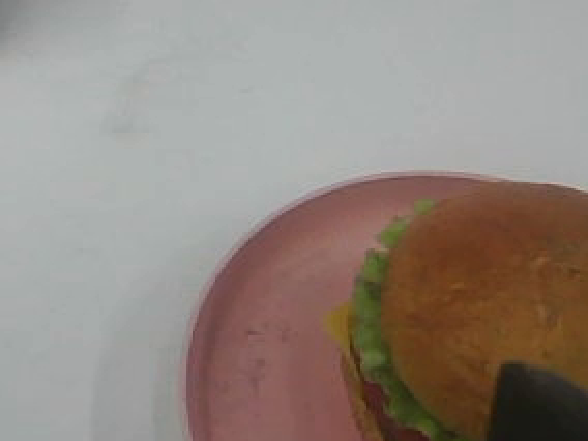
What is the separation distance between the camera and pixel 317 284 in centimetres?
44.0

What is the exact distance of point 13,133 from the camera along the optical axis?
0.490 meters

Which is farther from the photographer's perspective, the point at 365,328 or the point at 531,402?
the point at 365,328

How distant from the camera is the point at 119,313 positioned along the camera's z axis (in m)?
0.431

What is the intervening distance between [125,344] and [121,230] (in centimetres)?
5.9

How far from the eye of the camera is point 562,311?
322 mm

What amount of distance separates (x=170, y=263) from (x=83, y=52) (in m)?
0.145

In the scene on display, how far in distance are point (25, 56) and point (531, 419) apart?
457mm

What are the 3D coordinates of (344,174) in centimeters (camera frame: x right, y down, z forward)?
(2.3, -2.1, 48.6)

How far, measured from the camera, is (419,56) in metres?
0.539

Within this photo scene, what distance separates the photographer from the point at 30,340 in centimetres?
42.0

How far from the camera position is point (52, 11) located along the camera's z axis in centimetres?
54.8

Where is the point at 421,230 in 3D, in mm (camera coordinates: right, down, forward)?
(42, 3, 355)

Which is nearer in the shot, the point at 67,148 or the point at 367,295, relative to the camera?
the point at 367,295

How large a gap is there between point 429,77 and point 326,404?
0.196 m

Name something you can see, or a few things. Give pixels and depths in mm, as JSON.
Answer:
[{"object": "burger", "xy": [537, 311], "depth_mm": 323}, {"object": "round pink plate", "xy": [278, 404], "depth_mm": 407}]

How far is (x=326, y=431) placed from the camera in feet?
1.316

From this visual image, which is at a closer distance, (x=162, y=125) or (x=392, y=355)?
(x=392, y=355)
